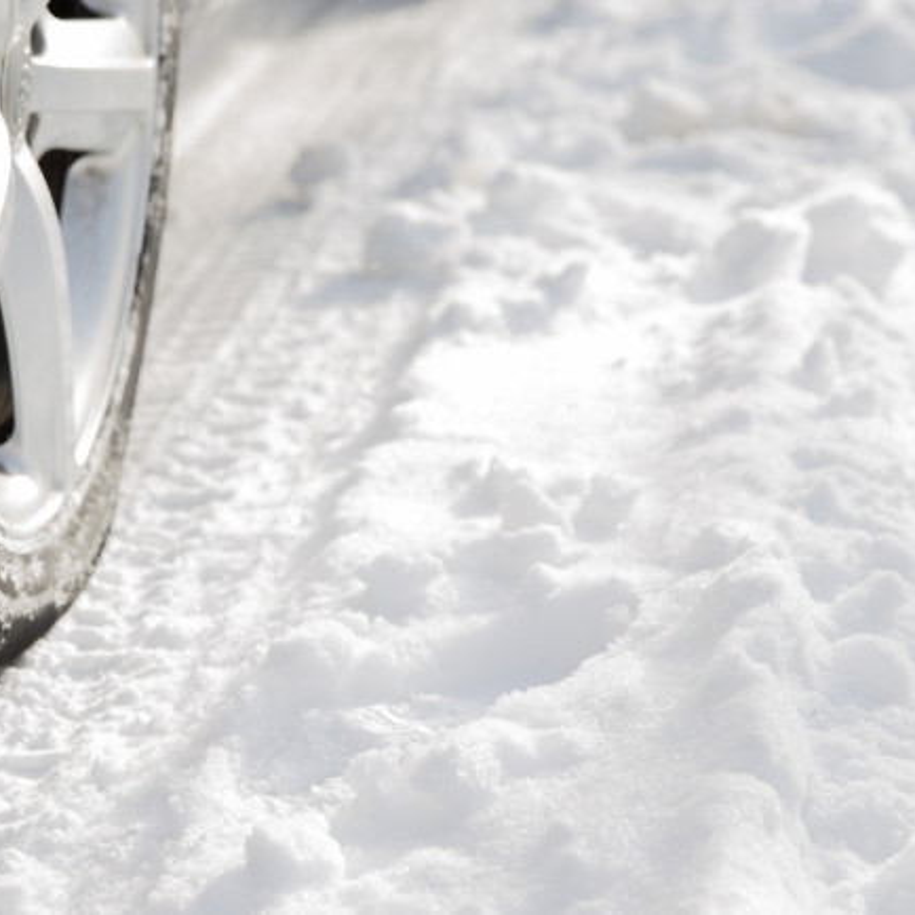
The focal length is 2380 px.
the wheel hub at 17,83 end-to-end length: 0.056 m
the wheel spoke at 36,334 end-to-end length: 0.170 m
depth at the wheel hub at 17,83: 1.166 m
